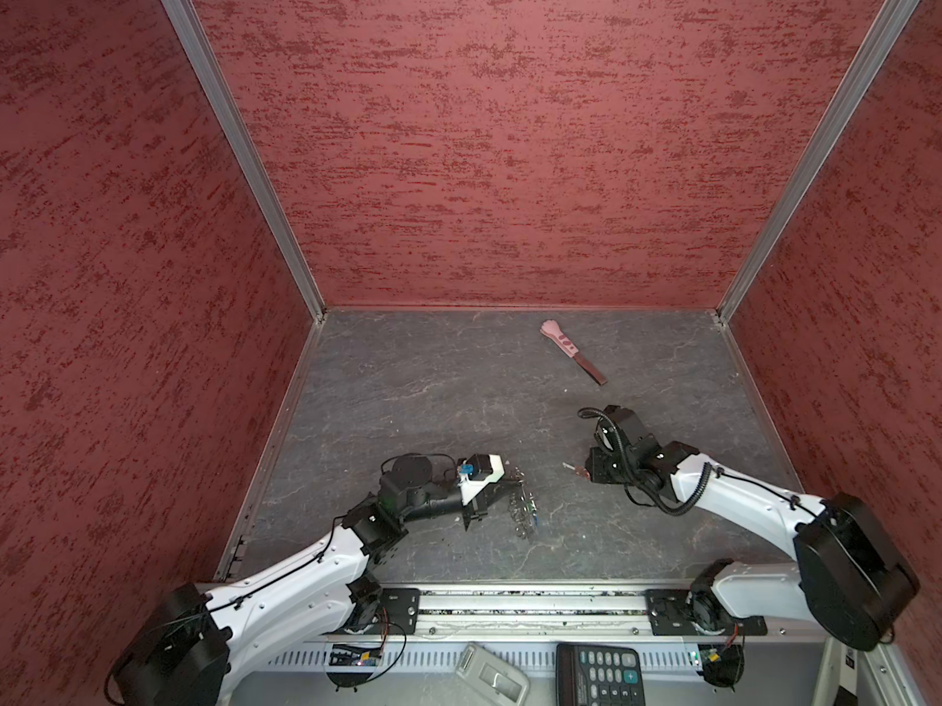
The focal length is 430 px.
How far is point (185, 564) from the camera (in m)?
0.75
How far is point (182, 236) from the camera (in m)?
0.75
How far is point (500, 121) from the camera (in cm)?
86.0
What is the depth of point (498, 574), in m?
0.80
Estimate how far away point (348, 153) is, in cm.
91.9
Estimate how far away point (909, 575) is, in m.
0.44
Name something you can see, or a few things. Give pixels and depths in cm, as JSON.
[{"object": "aluminium front rail", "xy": [448, 612], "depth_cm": 76.4}, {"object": "pink handled knife", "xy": [550, 328], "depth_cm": 115.3}, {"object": "black calculator", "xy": [586, 675], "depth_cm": 67.6}, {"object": "grey plastic device", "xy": [500, 680], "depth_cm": 68.3}]
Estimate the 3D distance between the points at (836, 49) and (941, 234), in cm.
39.5
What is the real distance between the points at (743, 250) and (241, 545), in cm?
135.1
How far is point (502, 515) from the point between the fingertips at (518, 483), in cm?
18.3
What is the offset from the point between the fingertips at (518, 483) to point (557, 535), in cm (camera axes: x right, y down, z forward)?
8.0, 13.9, 11.8
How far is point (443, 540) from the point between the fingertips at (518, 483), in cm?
23.4
